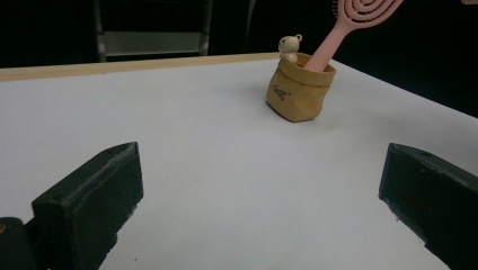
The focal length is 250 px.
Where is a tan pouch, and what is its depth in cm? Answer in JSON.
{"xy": [299, 87], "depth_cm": 31.7}
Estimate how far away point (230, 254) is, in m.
0.17
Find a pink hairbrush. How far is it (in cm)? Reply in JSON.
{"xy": [361, 14], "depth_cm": 31.7}
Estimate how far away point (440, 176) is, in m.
0.06
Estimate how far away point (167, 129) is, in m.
0.28
